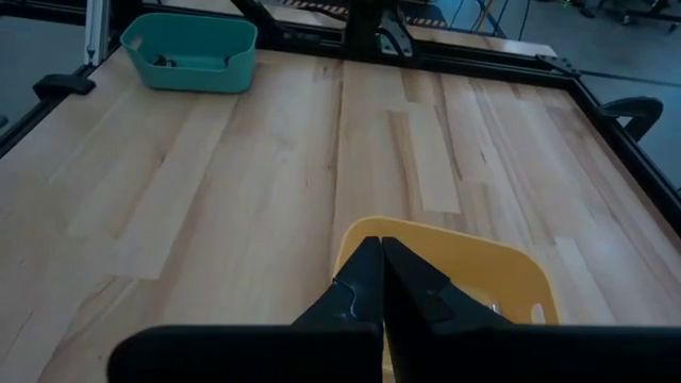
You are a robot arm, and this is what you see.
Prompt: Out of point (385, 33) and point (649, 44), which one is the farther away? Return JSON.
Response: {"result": "point (649, 44)"}

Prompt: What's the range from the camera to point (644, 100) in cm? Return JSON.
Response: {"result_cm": 50}

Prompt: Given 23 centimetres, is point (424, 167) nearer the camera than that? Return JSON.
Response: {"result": false}

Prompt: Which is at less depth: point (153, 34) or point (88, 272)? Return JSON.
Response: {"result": "point (88, 272)"}

